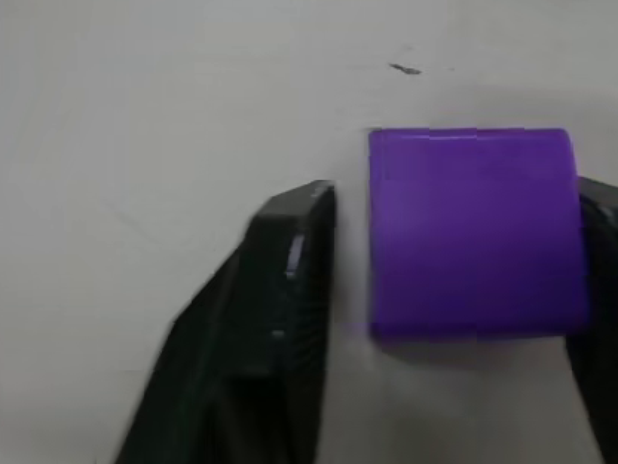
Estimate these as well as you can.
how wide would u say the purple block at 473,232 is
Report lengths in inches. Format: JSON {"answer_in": 1.2}
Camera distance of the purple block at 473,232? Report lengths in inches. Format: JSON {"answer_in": 3.2}
